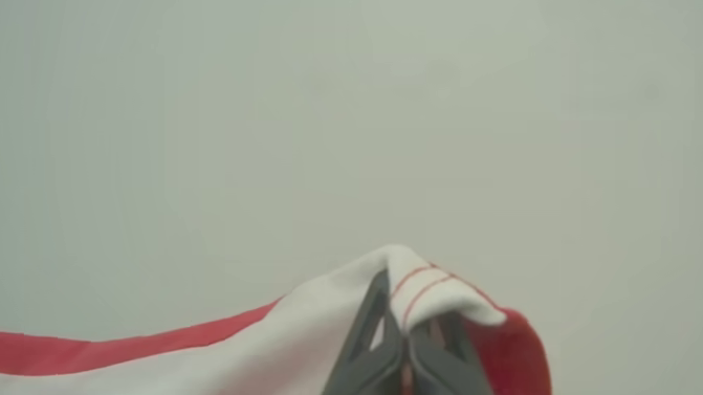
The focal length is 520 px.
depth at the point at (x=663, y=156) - 18.1 inches.
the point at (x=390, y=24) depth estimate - 20.0 inches.
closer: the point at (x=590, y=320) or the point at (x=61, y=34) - The point at (x=590, y=320).
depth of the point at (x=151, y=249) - 21.0 inches.
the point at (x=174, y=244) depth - 20.7 inches.
